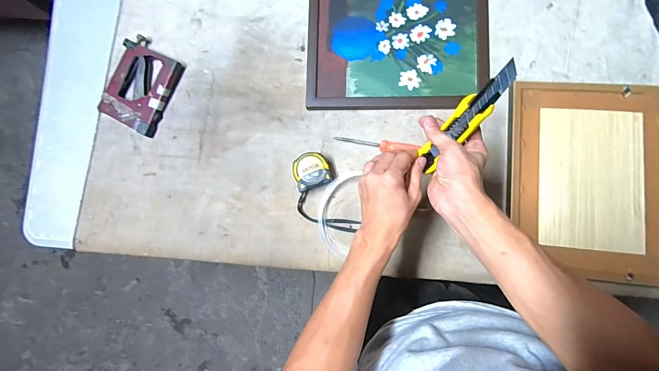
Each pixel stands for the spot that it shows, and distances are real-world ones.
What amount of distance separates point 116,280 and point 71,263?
0.782 feet

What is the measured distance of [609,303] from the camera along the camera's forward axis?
0.290 m

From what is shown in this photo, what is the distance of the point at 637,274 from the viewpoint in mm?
525

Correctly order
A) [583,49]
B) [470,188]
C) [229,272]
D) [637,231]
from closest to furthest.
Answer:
1. [470,188]
2. [637,231]
3. [583,49]
4. [229,272]

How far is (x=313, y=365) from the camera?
34.3cm

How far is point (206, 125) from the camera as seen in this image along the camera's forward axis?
0.671m

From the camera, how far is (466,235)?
349mm

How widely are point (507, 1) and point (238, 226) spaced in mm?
677

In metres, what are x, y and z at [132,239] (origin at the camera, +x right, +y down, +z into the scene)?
(-0.400, 0.110, 0.660)

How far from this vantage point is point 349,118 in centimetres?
63.8

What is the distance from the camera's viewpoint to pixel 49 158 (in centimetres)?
68.8

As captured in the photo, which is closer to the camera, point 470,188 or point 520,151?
point 470,188

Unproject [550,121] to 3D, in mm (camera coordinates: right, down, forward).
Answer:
(393, -113, 577)

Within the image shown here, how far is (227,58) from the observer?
26.62 inches

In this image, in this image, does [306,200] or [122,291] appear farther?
[122,291]

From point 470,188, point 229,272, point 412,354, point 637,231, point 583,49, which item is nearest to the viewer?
point 470,188

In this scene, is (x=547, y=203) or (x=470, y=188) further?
(x=547, y=203)

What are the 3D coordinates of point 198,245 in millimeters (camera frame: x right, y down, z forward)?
(-258, 119, 639)

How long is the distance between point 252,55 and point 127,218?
0.424m

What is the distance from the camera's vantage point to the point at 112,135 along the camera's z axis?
684 millimetres

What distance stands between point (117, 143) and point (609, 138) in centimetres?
93.7

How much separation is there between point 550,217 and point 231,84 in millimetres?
648

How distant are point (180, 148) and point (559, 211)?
722mm
